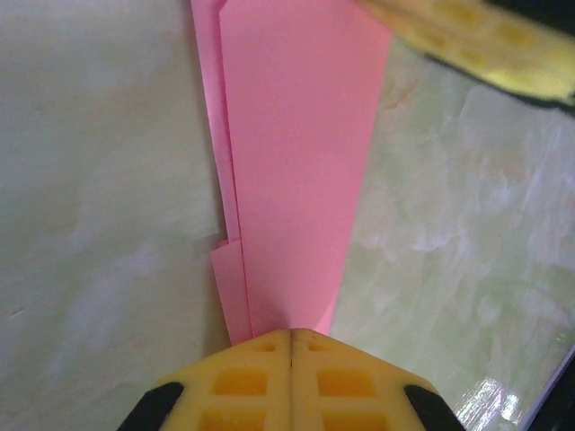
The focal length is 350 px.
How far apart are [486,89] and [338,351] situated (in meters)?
0.12

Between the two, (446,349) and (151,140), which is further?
(446,349)

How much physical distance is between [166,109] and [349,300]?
0.243 feet

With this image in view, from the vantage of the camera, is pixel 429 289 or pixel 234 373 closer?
pixel 234 373

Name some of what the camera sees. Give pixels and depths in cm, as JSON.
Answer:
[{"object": "pink paper plane", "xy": [296, 180], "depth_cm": 8.7}]

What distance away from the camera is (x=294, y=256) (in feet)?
0.30

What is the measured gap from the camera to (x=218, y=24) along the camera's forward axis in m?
0.07

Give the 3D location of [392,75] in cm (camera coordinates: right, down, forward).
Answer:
(3.0, -4.0, 10.1)

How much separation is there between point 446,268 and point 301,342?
0.272 ft

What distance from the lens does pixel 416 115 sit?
0.11 metres

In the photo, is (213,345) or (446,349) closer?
(213,345)

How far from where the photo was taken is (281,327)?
0.302ft

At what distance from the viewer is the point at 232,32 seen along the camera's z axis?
0.07m

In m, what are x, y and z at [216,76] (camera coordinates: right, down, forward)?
(-0.014, -0.028, 0.071)

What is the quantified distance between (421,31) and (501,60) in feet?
0.07

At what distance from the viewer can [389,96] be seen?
0.335 ft

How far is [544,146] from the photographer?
0.17m

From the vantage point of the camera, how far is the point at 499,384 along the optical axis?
194 mm
